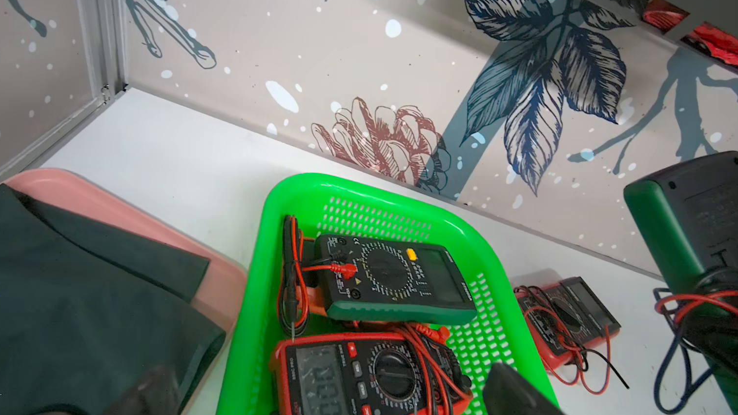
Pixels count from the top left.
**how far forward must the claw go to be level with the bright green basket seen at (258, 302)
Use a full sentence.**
Along the gripper's pointing direction, the bright green basket seen at (258, 302) lies ahead of the fingertips by 12.2 cm.

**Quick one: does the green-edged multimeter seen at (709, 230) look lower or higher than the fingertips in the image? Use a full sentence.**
In the image, the green-edged multimeter seen at (709, 230) appears higher than the fingertips.

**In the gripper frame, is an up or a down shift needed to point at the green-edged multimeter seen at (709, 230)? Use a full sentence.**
In the gripper's frame, pointing straight at the green-edged multimeter seen at (709, 230) requires the gripper to move down.

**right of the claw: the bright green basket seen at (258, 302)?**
No

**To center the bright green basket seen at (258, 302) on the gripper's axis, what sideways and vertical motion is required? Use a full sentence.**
To center the bright green basket seen at (258, 302) on the tool axis, the gripper moves 5.4 cm to the left and 9.0 cm down.

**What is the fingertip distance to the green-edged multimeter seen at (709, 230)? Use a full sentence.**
The gap between the jaw tips and the green-edged multimeter seen at (709, 230) is about 27.1 cm.

